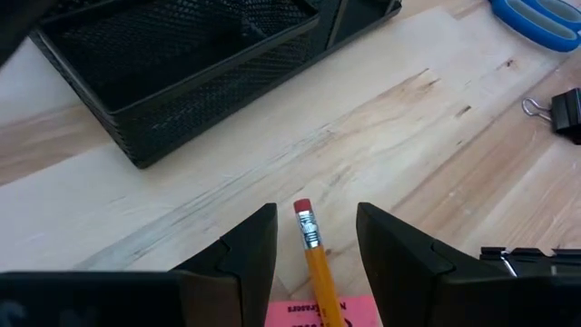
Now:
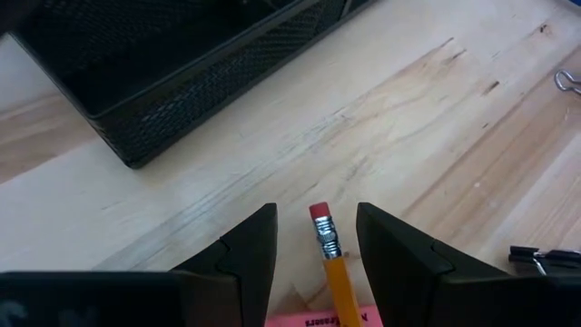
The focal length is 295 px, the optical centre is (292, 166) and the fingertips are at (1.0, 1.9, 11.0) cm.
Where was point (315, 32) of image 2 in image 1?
[303, 59]
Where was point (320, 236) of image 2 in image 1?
[302, 228]
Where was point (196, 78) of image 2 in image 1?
[200, 89]
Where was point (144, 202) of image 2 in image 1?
[147, 197]
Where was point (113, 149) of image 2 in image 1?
[122, 149]
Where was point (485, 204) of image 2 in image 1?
[460, 211]
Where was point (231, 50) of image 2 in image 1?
[230, 66]
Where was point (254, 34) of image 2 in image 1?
[249, 54]
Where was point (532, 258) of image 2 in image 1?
[500, 256]
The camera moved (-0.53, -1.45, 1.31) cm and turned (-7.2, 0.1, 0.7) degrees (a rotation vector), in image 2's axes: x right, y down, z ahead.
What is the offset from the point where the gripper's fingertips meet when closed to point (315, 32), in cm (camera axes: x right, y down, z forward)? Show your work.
Same point in image 1: (303, 59)
Lens distortion: small
Corrected for the turn = (303, 59) rotated by (7.2, -0.1, -0.7) degrees = (301, 15)
Shift in y = 15 − 32 = -17 px
Pixels from centre = 15 − 166 = -151 px
Depth = (focal length × move down − pixels from centre × move ahead) ÷ shift = (295 × (-1.45) − (-151) × 1.31) ÷ (-17) = (-427.75 − (-197.81)) ÷ (-17) = -229.94 ÷ (-17) = 13.5 cm
Right of the camera = (x − centre x) × depth ÷ focal length = (315 − 292) × 13.5 ÷ 295 = 1.1 cm
Down from the camera = (y − centre y) × depth ÷ focal length = (32 − 166) × 13.5 ÷ 295 = -6.1 cm
Offset = (right, down, depth) − fingertips = (1.1, -6.1, 13.5) − (1.0, 1.9, 11.0) = (0.1, -8.0, 2.5) cm
Between the fingers? no
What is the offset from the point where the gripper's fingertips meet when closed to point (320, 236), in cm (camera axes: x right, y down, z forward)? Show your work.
Same point in image 1: (302, 228)
Lens distortion: small
Corrected for the turn = (302, 228) rotated by (7.2, -0.1, -0.7) degrees = (302, 190)
Shift in y = 190 − 236 = -46 px
Pixels from centre = 190 − 166 = 24 px
Depth = (focal length × move down − pixels from centre × move ahead) ÷ shift = (295 × (-1.45) − 24 × 1.31) ÷ (-46) = (-427.75 − 31.44) ÷ (-46) = -459.19 ÷ (-46) = 10.0 cm
Right of the camera = (x − centre x) × depth ÷ focal length = (320 − 292) × 10.0 ÷ 295 = 0.9 cm
Down from the camera = (y − centre y) × depth ÷ focal length = (236 − 166) × 10.0 ÷ 295 = 2.4 cm
Offset = (right, down, depth) − fingertips = (0.9, 2.4, 10.0) − (1.0, 1.9, 11.0) = (-0.1, 0.5, -1.0) cm
Between the fingers? yes
